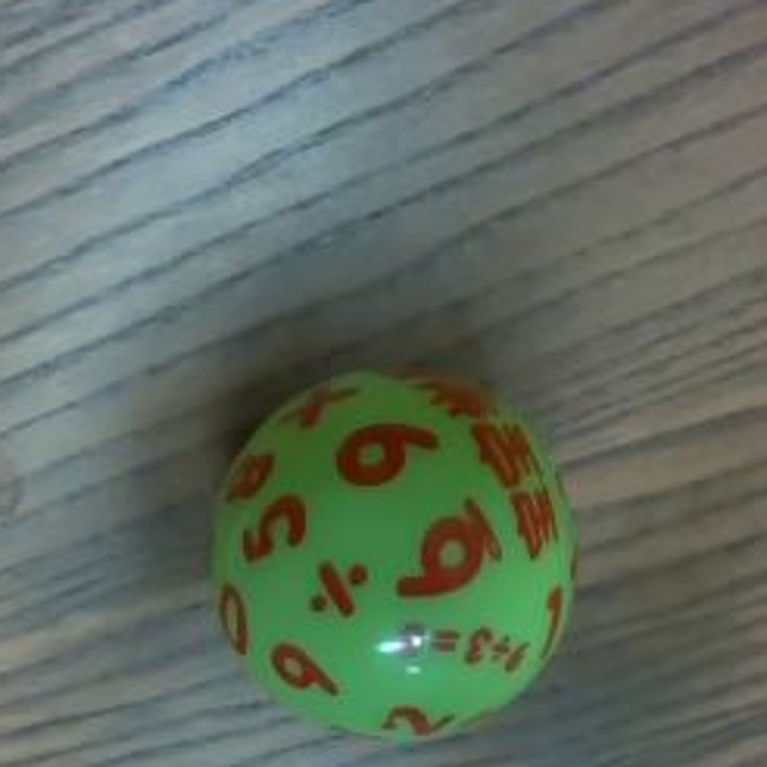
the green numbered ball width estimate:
5.9cm
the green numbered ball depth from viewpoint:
15.3cm
